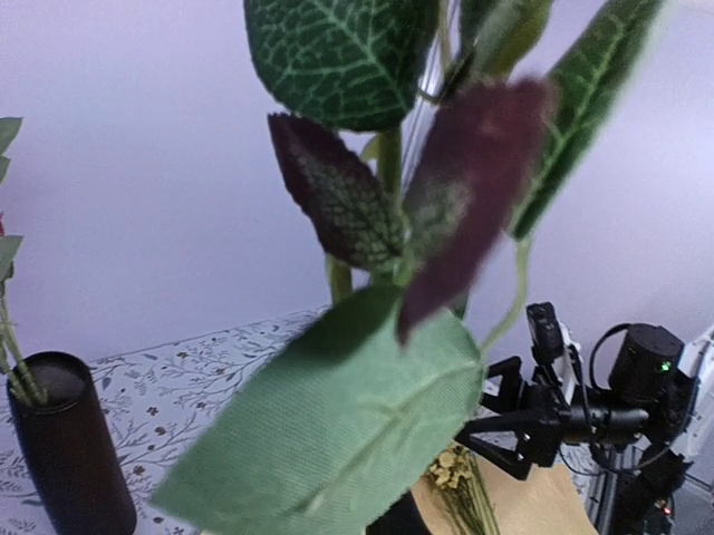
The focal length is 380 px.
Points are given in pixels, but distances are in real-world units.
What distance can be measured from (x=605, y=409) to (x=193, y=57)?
0.65 metres

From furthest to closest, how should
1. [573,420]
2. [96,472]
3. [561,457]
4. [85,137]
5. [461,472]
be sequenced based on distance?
[561,457]
[461,472]
[85,137]
[573,420]
[96,472]

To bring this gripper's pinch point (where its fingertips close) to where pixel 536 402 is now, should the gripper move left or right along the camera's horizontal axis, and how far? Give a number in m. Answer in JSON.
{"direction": "right", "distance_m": 0.163}

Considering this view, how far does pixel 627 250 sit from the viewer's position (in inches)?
24.34

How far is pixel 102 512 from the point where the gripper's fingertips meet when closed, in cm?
31.6

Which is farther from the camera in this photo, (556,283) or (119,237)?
(556,283)

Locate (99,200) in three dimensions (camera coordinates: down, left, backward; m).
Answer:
(-0.086, 0.345, -0.434)

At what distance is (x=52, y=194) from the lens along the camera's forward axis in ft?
1.24

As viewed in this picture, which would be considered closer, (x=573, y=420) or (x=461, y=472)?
(x=573, y=420)

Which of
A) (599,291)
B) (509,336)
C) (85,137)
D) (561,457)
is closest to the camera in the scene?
(85,137)

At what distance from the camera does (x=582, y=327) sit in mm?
692

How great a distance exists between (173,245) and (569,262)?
0.74 meters

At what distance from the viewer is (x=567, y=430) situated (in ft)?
0.92

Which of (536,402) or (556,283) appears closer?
(536,402)

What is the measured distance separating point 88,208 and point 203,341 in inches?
12.86

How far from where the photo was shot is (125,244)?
0.49 m

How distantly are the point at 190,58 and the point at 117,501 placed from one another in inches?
21.28

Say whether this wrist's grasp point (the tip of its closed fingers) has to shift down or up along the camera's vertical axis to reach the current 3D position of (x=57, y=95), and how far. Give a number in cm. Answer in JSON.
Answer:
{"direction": "up", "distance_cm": 25.5}

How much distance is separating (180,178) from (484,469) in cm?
64.1

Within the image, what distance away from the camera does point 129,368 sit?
0.52 m

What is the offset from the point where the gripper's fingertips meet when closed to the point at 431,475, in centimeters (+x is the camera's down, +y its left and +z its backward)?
(24.2, -10.7, -36.9)

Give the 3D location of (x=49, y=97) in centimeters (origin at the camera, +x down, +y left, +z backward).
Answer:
(-19.9, 36.6, -32.6)

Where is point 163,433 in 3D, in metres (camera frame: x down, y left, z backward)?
(0.229, 0.256, -0.433)

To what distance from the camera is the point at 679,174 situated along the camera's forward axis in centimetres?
52.8

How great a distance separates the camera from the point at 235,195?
0.61 meters

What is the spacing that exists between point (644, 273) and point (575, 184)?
0.23 meters

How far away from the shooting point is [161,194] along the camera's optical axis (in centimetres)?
50.5
